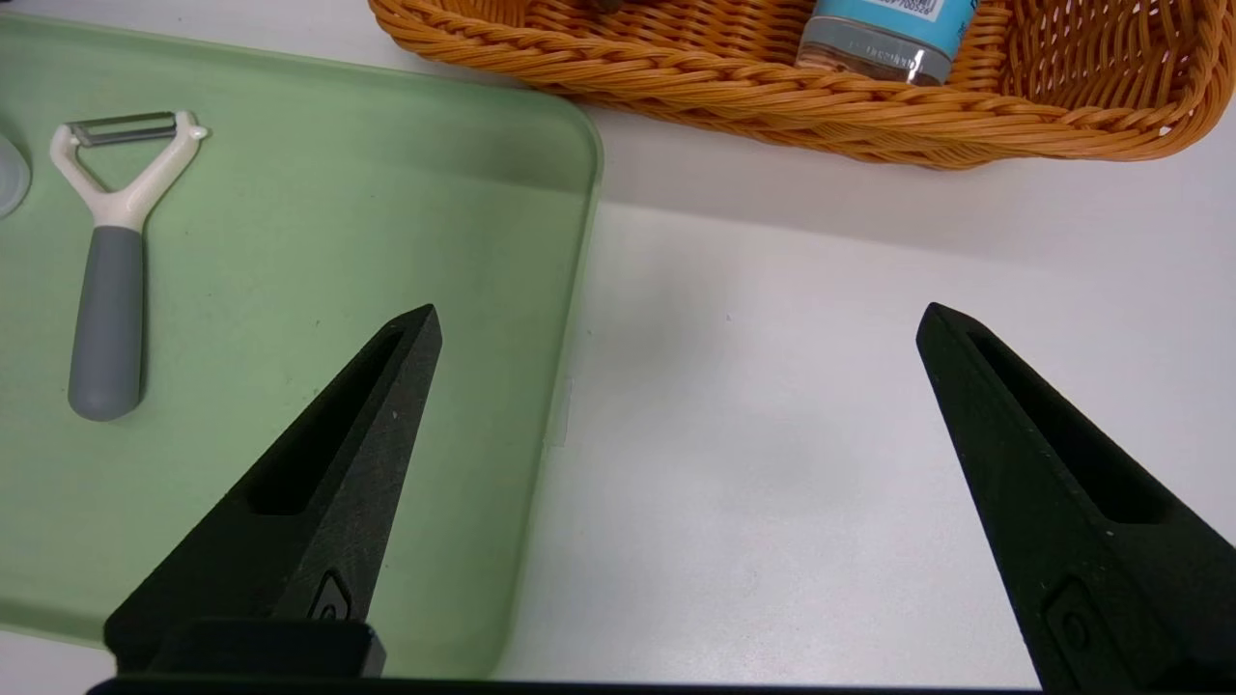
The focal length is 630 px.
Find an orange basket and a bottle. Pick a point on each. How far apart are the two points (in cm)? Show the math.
Orange basket: at (1092, 78), depth ~ 24.2 cm
Bottle: at (890, 40), depth ~ 22.6 cm
Difference across the image ~ 8.6 cm
Depth difference = 24.2 - 22.6 = 1.6 cm
Total distance = sqrt(difference across the image**2 + depth difference**2) = sqrt(8.6**2 + 1.6**2) = 8.7 cm
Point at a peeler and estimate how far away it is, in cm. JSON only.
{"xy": [104, 370], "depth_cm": 26.2}
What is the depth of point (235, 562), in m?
0.07
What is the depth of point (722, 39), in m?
0.29
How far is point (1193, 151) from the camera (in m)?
0.29
